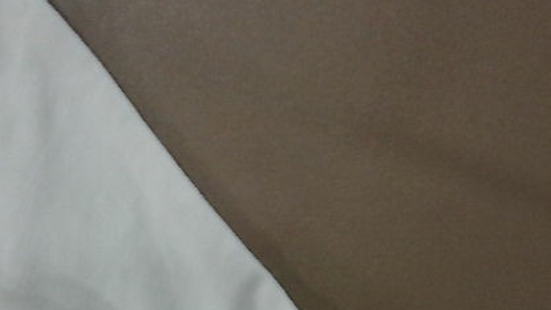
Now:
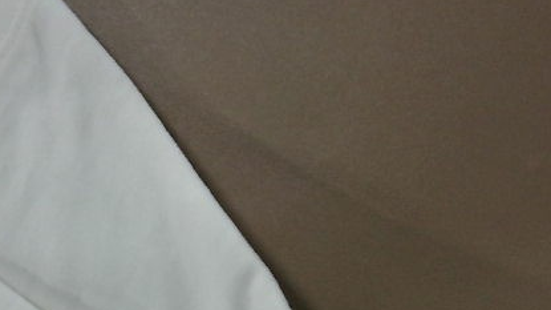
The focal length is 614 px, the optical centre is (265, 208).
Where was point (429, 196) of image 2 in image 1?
[440, 194]
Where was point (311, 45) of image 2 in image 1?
[305, 20]
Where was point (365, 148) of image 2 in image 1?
[367, 139]
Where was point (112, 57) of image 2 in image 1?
[76, 32]
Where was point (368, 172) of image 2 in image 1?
[370, 166]
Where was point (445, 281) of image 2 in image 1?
[458, 292]
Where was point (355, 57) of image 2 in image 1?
[356, 34]
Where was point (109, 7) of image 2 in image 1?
out of view
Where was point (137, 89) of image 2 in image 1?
[105, 69]
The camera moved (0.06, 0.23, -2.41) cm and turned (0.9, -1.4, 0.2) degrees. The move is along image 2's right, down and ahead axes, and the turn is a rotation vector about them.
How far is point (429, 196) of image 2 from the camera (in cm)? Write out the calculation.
Same point in image 1: (440, 194)
Lens distortion: small
With the camera's turn undone = (440, 194) rotated by (-0.9, 1.4, -0.2) degrees = (456, 203)
Parallax in x = 456 − 429 = 27 px
Pixels from centre = 456 − 265 = 191 px
Depth = (focal length × move right − pixels from centre × move ahead) / parallax = (614 × 0.06 − 191 × (-2.41)) / 27 = (36.84 − (-460.31)) / 27 = 497.15 / 27 = 18.4 cm
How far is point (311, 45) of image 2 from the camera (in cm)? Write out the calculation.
Same point in image 1: (305, 20)
Lens distortion: small
With the camera's turn undone = (305, 20) rotated by (-0.9, 1.4, -0.2) degrees = (319, 30)
Parallax in y = 30 − 45 = -15 px
Pixels from centre = 30 − 208 = -178 px
Depth = (focal length × move down − pixels from centre × move ahead) / parallax = (614 × 0.23 − (-178) × (-2.41)) / (-15) = (141.22 − 428.98) / (-15) = -287.76 / (-15) = 19.2 cm
